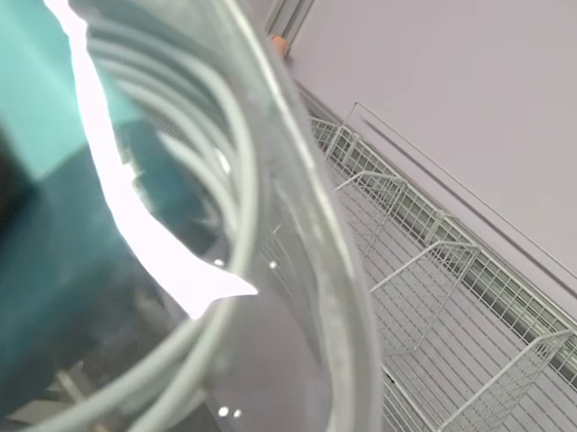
### Work out how far the spot at pixel 573,6 is from the camera's viewpoint. Measure in mm. Digits only.
498

### I want to know how far the spot at pixel 544,276 is from the camera. Measure in mm. Digits only.
476

### Of the spot at pixel 561,111 and the spot at pixel 467,63, which lies nearer to the camera?
spot at pixel 561,111

### closer one? the spot at pixel 493,116 / the spot at pixel 371,34
spot at pixel 493,116

### Where along the depth axis is the spot at pixel 490,368, counting from the camera? Measure in mm. Digits only.
511

### I'd like to know the distance between the spot at pixel 544,276 and the spot at pixel 490,368. Measure in mm. Digits only.
102

### Distance between the spot at pixel 493,116 and the spot at pixel 467,63 please
Measure in mm. Digits only.
68

